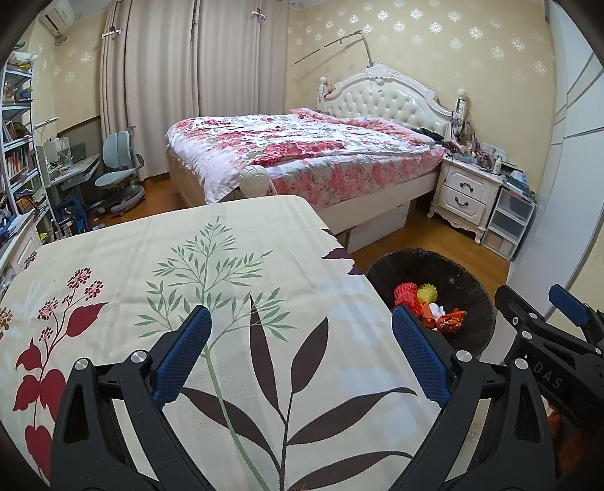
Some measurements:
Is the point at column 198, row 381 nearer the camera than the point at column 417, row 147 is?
Yes
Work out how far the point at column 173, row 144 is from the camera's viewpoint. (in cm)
135 centimeters
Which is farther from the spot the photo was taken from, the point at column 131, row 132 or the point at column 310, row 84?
The point at column 310, row 84
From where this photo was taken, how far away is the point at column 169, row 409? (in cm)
14 centimeters
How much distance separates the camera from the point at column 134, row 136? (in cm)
194 centimeters
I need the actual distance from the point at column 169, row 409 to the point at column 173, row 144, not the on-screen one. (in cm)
167 centimeters
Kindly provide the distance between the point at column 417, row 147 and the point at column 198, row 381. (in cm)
164 centimeters
